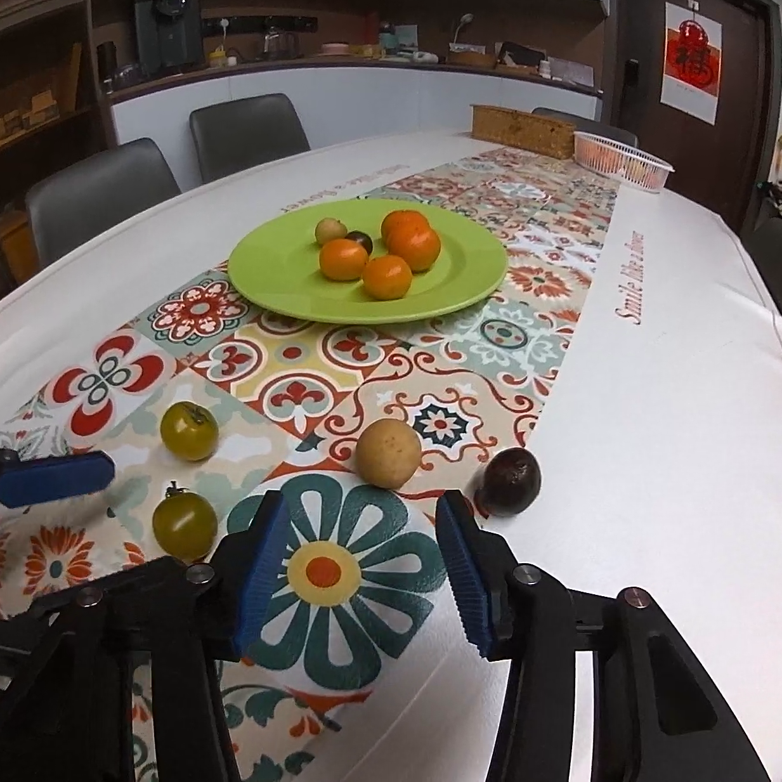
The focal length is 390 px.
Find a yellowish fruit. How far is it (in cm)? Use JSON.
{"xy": [387, 456], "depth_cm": 15.7}
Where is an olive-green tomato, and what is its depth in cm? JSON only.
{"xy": [189, 431], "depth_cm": 16.7}
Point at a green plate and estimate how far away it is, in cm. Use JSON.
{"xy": [274, 267], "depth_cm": 29.4}
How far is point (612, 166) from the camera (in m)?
0.62
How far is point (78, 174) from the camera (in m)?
0.63
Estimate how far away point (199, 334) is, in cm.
25.4
